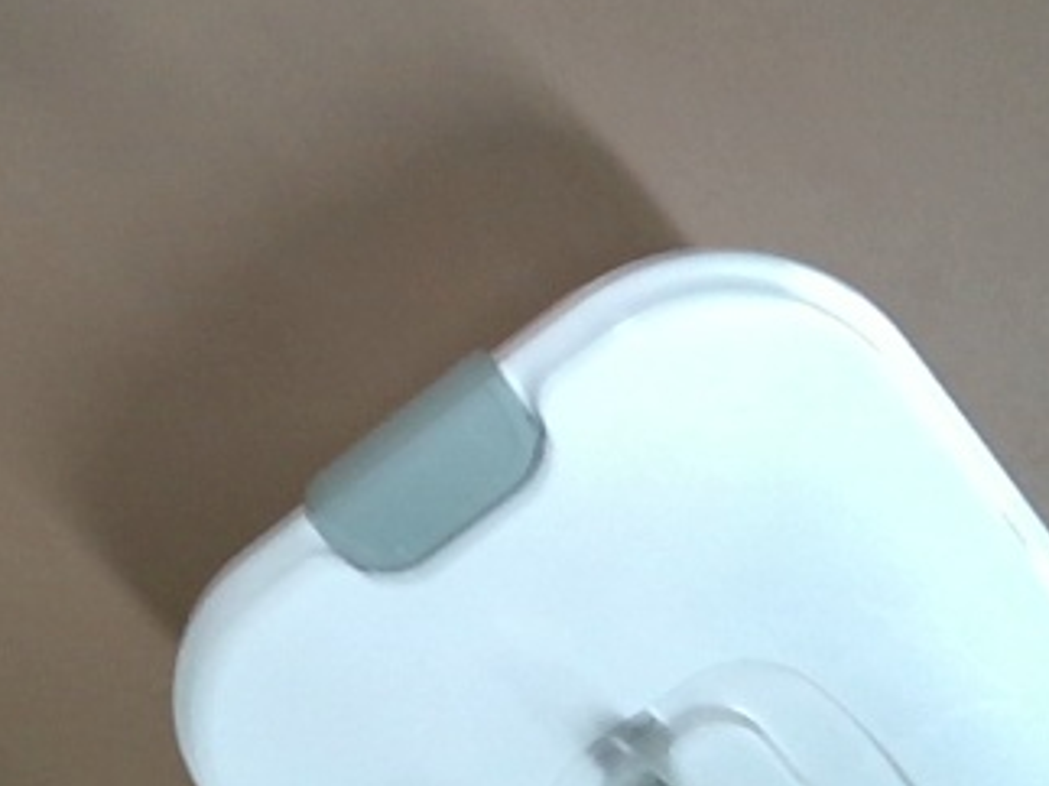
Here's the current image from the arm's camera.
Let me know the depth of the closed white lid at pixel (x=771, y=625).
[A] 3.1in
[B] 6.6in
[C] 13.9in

C

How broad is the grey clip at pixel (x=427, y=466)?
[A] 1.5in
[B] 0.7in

A

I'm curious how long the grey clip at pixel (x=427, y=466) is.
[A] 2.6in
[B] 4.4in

A

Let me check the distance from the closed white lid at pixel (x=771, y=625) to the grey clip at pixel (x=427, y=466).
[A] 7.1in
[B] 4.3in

B

